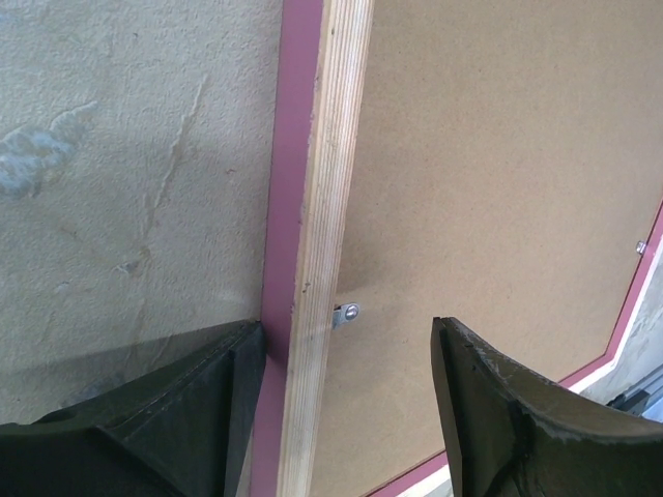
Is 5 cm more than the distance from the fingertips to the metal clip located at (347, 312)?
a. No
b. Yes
b
